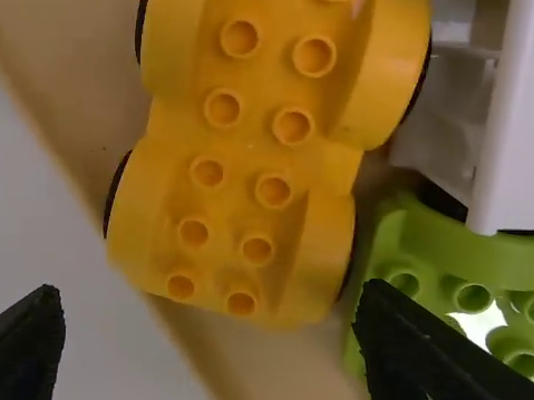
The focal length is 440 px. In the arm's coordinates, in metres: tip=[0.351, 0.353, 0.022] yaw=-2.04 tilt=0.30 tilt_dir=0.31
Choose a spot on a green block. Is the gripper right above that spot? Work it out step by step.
Green block: pixel (491, 286)
Going straight down, the gripper lands at: (221, 278)
Offset right in the picture ≈ 0.060 m
Offset up in the picture ≈ 0.003 m
Picture right, in the arm's axes = (cos(yaw), sin(yaw)) = (cos(-2.04), sin(-2.04)) = (-0.452, -0.892)
Picture up, in the arm's axes = (-sin(yaw), cos(yaw)) = (0.892, -0.452)
Move = offset right × picture right + offset up × picture up = 0.060 × (-0.452, -0.892) + 0.003 × (0.892, -0.452) = (-0.024, -0.055) m
New position = tip + move = (0.351, 0.353) + (-0.024, -0.055) = (0.327, 0.298) m
Length of the move = √((-0.024)² + (-0.055)²) = 0.060 m
Lined up (within 0.02 m)? 0.060 ≥ 0.02, so no
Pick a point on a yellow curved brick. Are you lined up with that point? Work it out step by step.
Yellow curved brick: pixel (284, 36)
Going straight down, the gripper lands at: (221, 278)
Offset right in the picture ≈ 0.012 m
Offset up in the picture ≈ 0.058 m
Picture right, in the arm's axes = (cos(yaw), sin(yaw)) = (cos(-2.04), sin(-2.04)) = (-0.452, -0.892)
Picture up, in the arm's axes = (-sin(yaw), cos(yaw)) = (0.892, -0.452)
Move = offset right × picture right + offset up × picture up = 0.012 × (-0.452, -0.892) + 0.058 × (0.892, -0.452) = (0.046, -0.037) m
New position = tip + move = (0.351, 0.353) + (0.046, -0.037) = (0.397, 0.316) m
Length of the move = √(0.046² + (-0.037)²) = 0.059 m
Lined up (within 0.02 m)? 0.059 ≥ 0.02, so no
